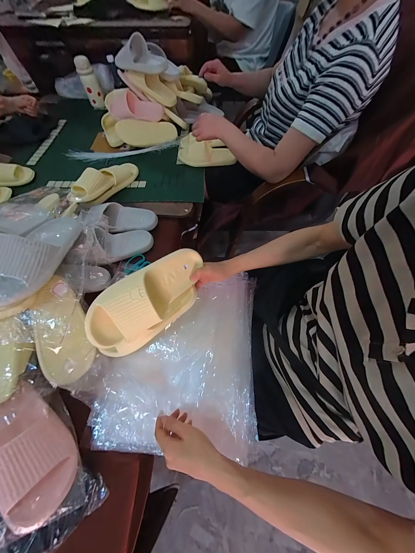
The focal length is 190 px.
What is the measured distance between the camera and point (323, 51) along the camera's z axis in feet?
1.675

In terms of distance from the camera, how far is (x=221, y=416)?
379 mm

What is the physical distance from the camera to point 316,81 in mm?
504

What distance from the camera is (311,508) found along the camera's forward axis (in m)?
0.253

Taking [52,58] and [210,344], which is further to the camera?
[52,58]

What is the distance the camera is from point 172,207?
70.8cm

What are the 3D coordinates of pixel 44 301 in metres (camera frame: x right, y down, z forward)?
(-0.373, 0.056, 0.432)

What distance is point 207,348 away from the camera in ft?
1.529

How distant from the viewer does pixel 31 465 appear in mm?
312

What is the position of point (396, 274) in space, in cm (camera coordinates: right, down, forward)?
(21.4, -0.2, 21.2)

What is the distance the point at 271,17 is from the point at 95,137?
4.311 ft

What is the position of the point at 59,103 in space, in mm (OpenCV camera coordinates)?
(-921, -1076, 1171)

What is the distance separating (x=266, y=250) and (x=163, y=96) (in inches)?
36.51

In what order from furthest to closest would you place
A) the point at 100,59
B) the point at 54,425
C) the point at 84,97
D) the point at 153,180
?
the point at 84,97 > the point at 100,59 > the point at 153,180 > the point at 54,425

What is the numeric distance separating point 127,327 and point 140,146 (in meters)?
0.898

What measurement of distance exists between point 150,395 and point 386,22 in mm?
1026

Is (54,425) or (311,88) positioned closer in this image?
(54,425)

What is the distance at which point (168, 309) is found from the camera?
428 millimetres

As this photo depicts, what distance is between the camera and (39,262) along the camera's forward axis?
1.306ft

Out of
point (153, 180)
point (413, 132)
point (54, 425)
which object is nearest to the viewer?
point (54, 425)

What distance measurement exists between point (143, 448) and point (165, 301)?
30.6 centimetres

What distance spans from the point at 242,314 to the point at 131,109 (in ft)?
3.521

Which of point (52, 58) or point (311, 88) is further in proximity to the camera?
point (52, 58)
